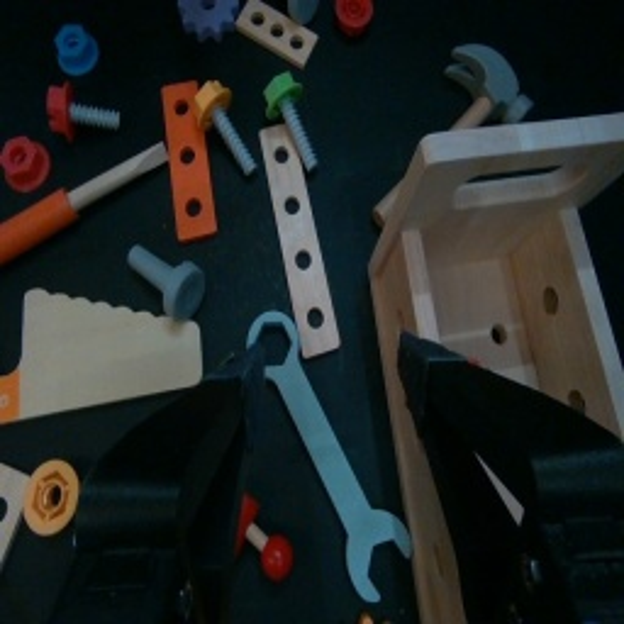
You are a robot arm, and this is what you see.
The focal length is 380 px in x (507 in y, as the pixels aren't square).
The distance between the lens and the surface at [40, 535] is 22.8 cm.
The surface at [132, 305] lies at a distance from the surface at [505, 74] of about 32.0 cm.
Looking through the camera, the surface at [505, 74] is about 31.0 cm away.
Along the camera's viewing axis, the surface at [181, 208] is 28.5 cm out.
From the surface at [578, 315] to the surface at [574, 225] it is 4.2 cm.
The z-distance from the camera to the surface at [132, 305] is 26.7 cm.
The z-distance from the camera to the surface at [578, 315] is 22.8 cm.
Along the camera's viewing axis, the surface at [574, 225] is 23.3 cm out.
